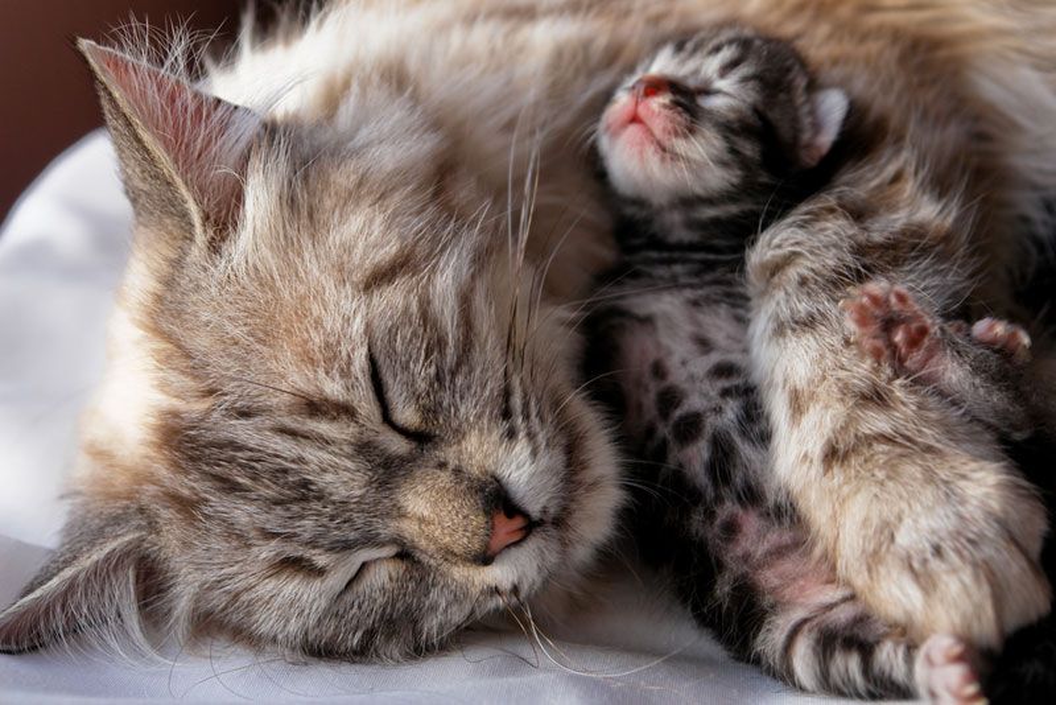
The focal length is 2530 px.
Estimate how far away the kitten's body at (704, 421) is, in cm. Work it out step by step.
Opposite edges: (682, 37), (834, 695)
Actual span ≈ 16.9 cm
Apparent span = √((834 − 682)² + (695 − 37)²) = 675 px
Distance = focal length × actual span / apparent span = 2530 × 16.9 / 675 = 63.3 cm
